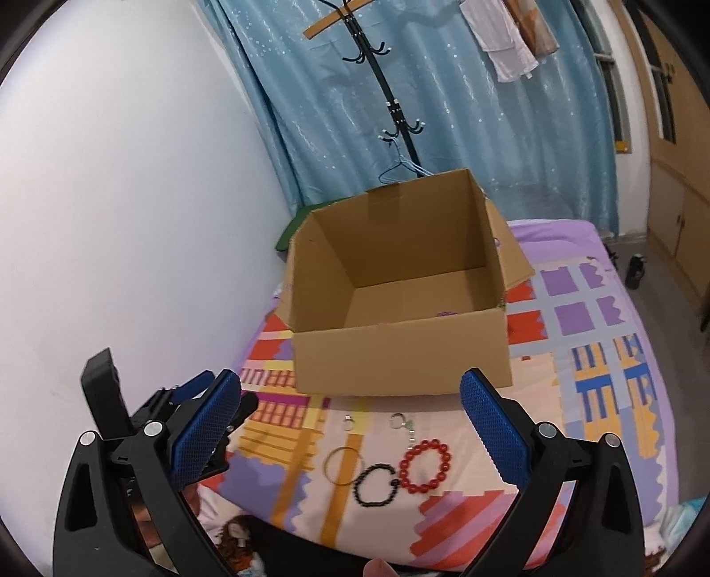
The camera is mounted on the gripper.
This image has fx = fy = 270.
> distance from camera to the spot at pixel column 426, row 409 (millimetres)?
357 millimetres
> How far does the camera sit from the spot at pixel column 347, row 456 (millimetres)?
350 millimetres
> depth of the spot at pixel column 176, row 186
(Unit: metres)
0.874 metres
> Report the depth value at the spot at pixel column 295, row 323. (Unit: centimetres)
42.5 centimetres
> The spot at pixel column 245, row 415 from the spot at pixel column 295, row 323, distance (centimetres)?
23.4 centimetres
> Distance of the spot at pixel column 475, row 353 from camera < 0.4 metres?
Yes
